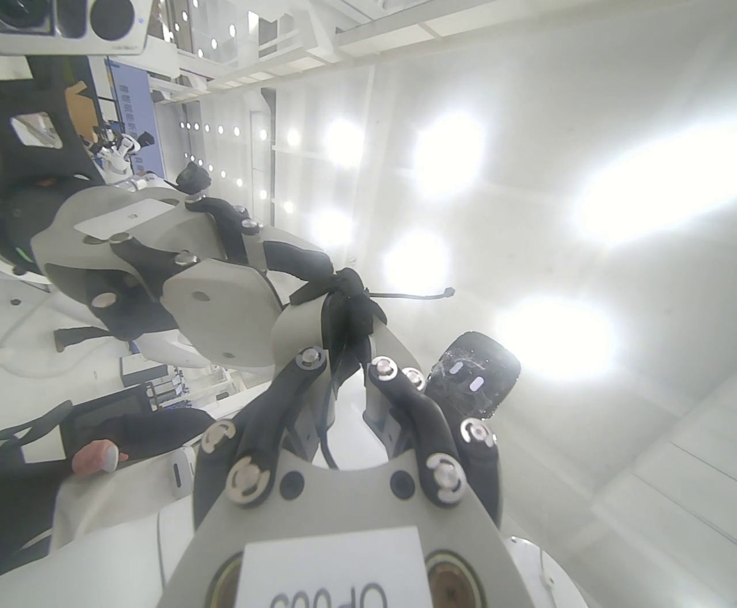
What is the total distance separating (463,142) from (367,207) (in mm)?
1779

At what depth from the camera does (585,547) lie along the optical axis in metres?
4.004

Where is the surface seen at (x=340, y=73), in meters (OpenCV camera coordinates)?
(-0.240, -3.924, 4.424)

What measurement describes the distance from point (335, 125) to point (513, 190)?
3.249 meters

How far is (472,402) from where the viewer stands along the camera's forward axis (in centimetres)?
53.1

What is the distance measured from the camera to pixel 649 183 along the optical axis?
106.38 inches

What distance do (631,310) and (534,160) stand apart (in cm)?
216.8

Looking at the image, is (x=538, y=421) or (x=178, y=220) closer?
(x=178, y=220)

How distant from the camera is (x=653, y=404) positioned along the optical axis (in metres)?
3.041

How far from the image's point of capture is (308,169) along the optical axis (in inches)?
205.31

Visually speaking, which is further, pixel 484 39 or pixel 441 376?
pixel 484 39

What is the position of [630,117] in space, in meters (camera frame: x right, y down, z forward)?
(2.873, -1.915, 2.669)

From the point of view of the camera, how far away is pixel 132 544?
0.256 meters

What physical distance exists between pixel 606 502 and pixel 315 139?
762.0 centimetres

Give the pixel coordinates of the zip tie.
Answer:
[412,296]

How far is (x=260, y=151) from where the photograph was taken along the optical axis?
5643 millimetres

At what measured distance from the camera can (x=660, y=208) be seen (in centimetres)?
269.9
